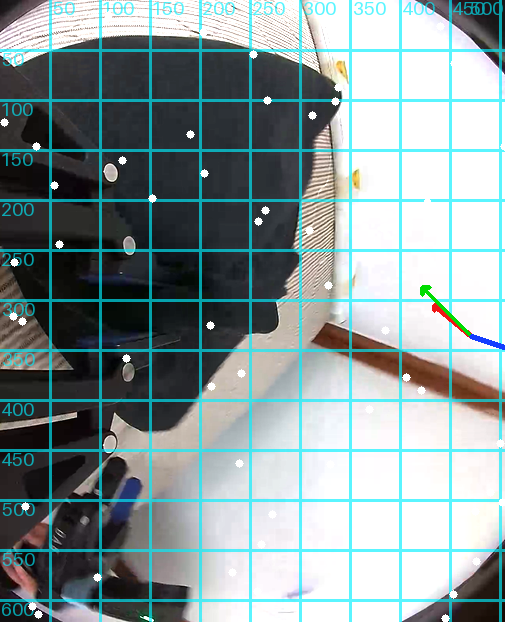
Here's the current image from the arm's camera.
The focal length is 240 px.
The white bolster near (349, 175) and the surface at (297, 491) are 62.5 centimeters apart.
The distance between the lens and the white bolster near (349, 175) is 38.0 centimeters.
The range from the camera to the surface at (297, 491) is 34.7 centimeters.
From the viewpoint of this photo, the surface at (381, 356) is 51.9 centimeters away.
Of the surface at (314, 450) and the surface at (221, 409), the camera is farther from the surface at (314, 450).
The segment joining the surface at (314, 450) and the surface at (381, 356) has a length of 29.0 centimeters.
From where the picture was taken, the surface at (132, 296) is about 9.9 centimeters away.
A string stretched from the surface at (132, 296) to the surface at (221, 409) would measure 29.9 centimeters.
